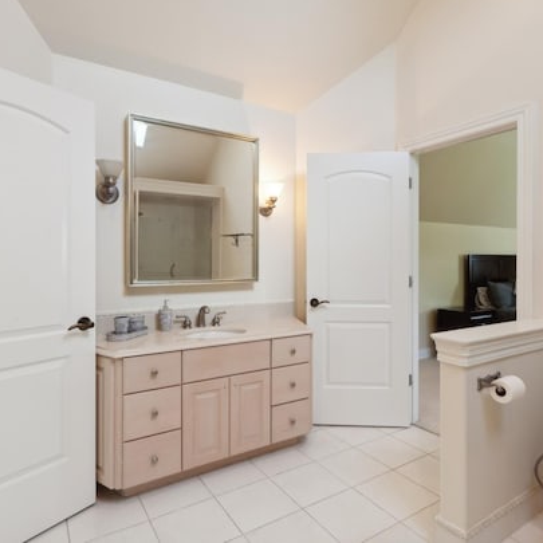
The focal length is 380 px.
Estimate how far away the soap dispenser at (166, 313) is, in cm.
241.4
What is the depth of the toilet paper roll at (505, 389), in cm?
149.6
